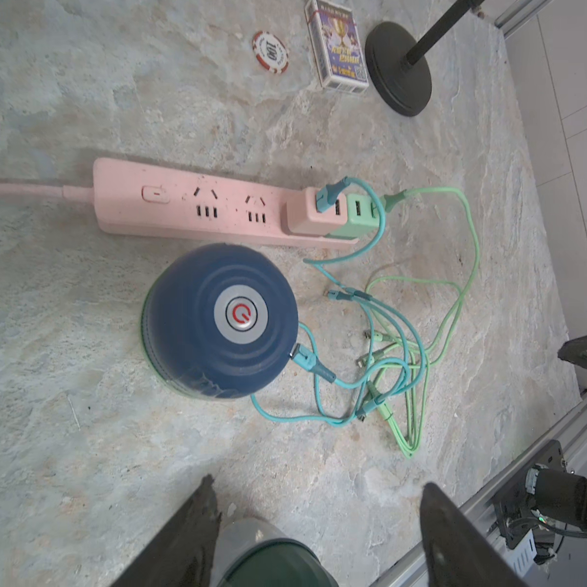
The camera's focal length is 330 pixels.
<question>Quick check: fingertips to the pink power strip @ (149, 200), along the approach axis, how far in cm? Leave out the unit.</question>
<answer>17.8</answer>
<question>What's the approach distance from the fingertips to the poker chip @ (270, 50) in cm? Leave out the unit.</question>
<answer>34.9</answer>
<question>To center the poker chip @ (270, 50) on the gripper's axis, what sideways and vertical motion is required in cm?</question>
<answer>5.0 to the left and 15.7 up</answer>
<question>Measure the sideways offset of the pink power strip @ (149, 200) from the jaws. [cm]</question>
<answer>12.1 to the left</answer>
